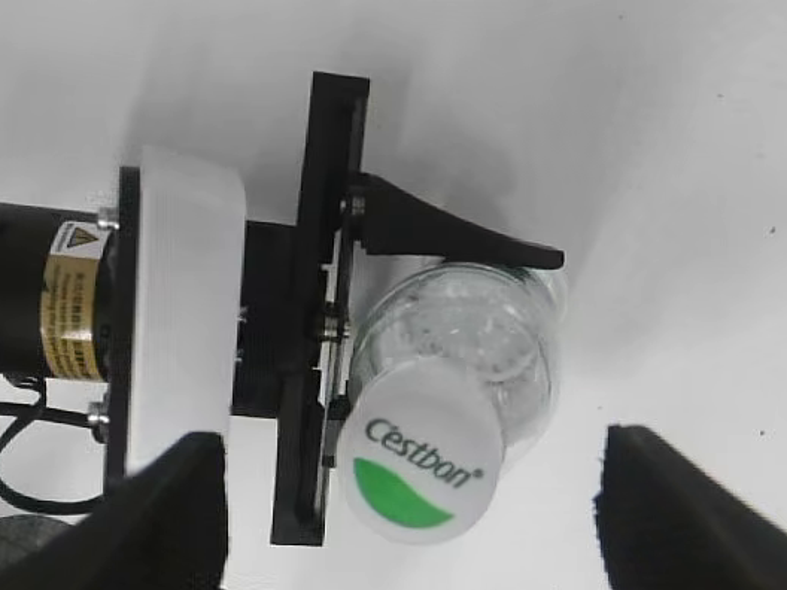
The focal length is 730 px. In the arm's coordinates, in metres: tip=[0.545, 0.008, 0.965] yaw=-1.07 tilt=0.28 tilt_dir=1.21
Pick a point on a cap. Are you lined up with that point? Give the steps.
Cap: pixel (416, 458)
Spot straight below the gripper: (428, 452)
Error right in the picture ≈ -0.002 m
Error up in the picture ≈ -0.001 m
Picture right, in the arm's axes = (cos(yaw), sin(yaw)) = (cos(-1.07), sin(-1.07)) = (0.480, -0.877)
Picture up, in the arm's axes = (-sin(yaw), cos(yaw)) = (0.877, 0.480)
Move = error right × picture right + error up × picture up = -0.002 × (0.480, -0.877) + (-0.001) × (0.877, 0.480) = (-0.002, 0.001) m
New position = tip + move = (0.545, 0.008) + (-0.002, 0.001) = (0.543, 0.009) m
Distance to move = √((-0.002)² + 0.001²) = 0.002 m
Lined up (within 0.02 m)? 0.002 < 0.02, so yes
